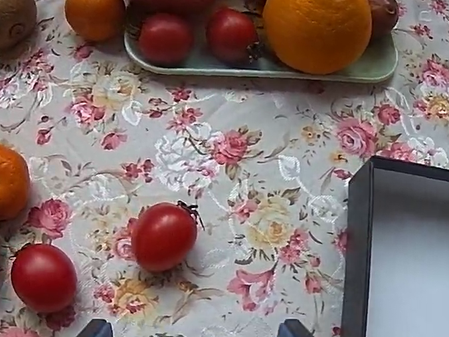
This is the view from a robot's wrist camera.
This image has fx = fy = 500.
Input: If the mandarin at pixel (92, 10) and the tomato at pixel (163, 236) traded places in a tray, with the tomato at pixel (163, 236) moving to where the mandarin at pixel (92, 10) is, which way in the image would the tomato at pixel (163, 236) move, left or right?
Output: Left
Input: If the tomato at pixel (163, 236) rolls and bumps the mandarin at pixel (92, 10), does the mandarin at pixel (92, 10) get pushed left or right as the camera sees it?
Output: Left
Input: Suppose the image is rotated 180 degrees. Which of the mandarin at pixel (92, 10) or the tomato at pixel (163, 236) would end up nearer the bottom edge?
Output: The mandarin
